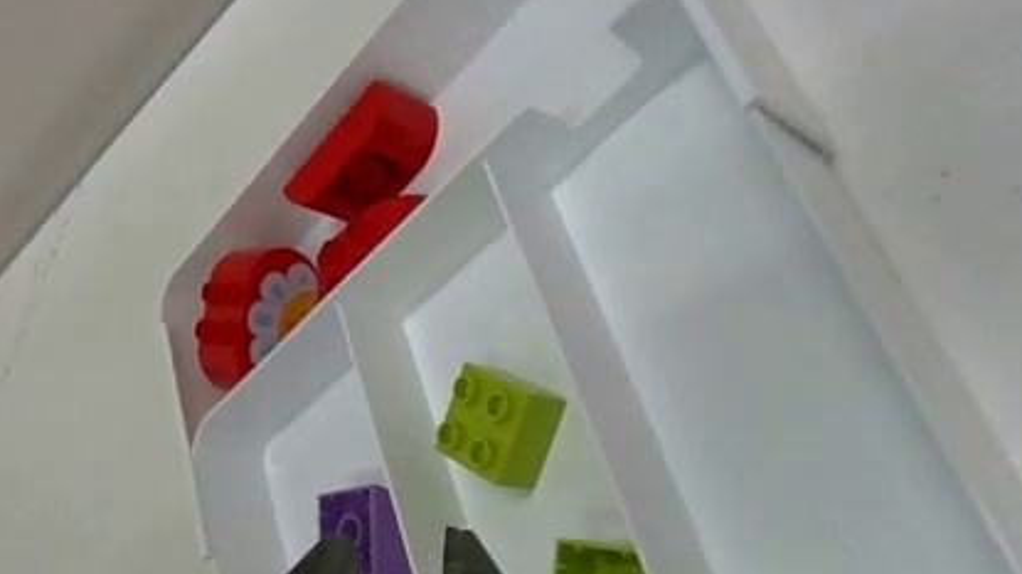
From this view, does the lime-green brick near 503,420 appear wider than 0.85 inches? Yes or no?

yes

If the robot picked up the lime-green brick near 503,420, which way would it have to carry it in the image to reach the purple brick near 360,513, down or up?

down

